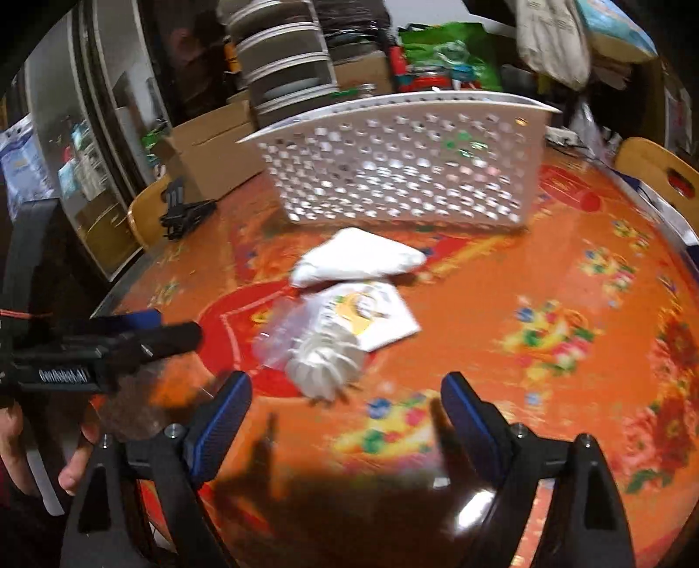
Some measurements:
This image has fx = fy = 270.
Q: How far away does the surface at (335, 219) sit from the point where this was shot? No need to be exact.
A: 11 in, roughly.
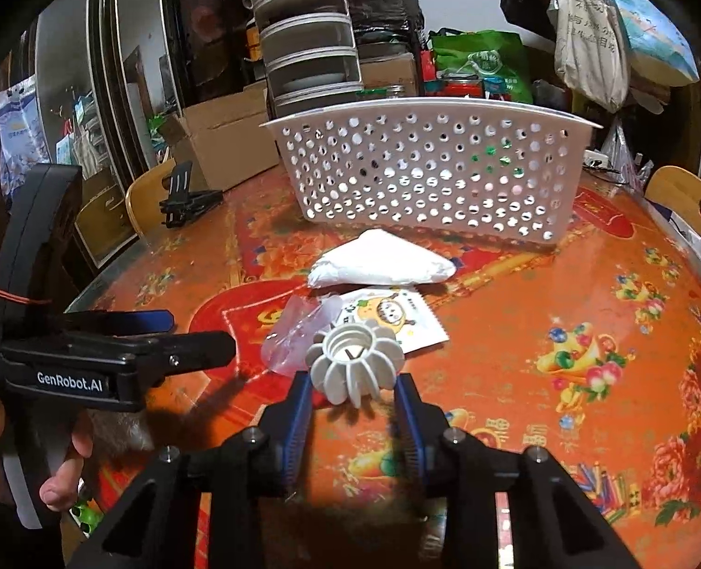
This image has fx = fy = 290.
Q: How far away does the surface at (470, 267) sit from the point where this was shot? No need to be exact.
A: 9 in, roughly.
